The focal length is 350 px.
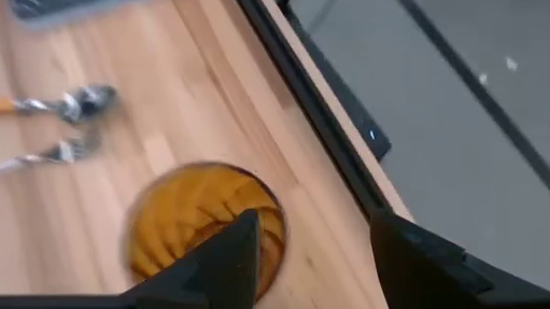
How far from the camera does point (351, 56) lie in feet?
4.78

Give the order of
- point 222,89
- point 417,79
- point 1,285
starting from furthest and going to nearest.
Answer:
point 417,79, point 222,89, point 1,285

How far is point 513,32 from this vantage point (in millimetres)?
1591

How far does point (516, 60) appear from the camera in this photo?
1519 millimetres

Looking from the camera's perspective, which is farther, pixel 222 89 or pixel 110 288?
pixel 222 89

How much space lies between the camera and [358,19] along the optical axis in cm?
154.9

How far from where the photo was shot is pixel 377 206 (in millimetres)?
307

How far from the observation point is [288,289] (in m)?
0.29

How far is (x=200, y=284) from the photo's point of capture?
6.1cm

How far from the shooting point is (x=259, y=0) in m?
0.40

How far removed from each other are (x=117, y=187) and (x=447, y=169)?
123.2 centimetres

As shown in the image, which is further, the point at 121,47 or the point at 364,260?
the point at 121,47

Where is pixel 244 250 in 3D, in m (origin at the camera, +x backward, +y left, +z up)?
(-0.078, 0.007, -0.021)

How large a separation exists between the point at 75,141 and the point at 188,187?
17.3 cm

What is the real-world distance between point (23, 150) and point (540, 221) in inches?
59.07

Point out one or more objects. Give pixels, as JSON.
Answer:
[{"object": "cup", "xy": [187, 229]}]

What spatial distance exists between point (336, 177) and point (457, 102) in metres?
1.29

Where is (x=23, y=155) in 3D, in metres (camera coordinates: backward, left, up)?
(-0.324, 0.230, -0.001)
